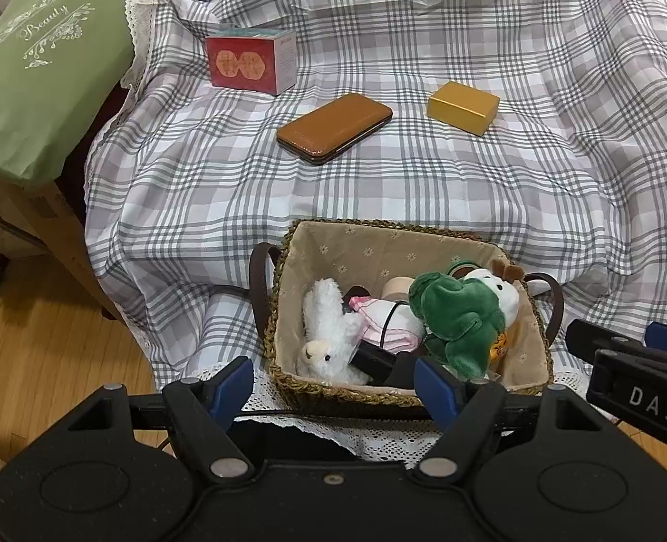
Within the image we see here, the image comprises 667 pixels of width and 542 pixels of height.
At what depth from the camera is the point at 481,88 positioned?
502 mm

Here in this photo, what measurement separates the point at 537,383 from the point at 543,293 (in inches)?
6.18

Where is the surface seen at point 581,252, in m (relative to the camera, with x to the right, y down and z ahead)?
(0.277, -0.023, 0.326)

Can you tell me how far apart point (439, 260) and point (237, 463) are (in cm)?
33.0

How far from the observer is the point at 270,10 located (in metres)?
0.484

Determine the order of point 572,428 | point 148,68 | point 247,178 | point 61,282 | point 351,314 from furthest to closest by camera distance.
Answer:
point 61,282 > point 148,68 > point 247,178 > point 351,314 > point 572,428

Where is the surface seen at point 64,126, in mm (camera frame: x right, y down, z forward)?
(-328, -179, 312)

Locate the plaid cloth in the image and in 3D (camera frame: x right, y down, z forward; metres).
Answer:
[426, 170], at (0.102, -0.111, 0.369)

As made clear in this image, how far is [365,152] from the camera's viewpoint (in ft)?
1.317

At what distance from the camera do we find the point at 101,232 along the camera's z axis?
0.373 meters

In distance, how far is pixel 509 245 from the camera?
345 millimetres

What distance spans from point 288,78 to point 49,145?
1.185ft

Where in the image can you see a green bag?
(28, 75)

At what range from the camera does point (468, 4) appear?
0.428 metres

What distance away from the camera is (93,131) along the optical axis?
385 millimetres

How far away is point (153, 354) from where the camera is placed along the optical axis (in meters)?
0.426

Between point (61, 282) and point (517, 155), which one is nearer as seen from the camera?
point (517, 155)

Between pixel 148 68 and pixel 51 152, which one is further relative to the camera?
pixel 148 68

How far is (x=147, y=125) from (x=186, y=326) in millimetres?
295
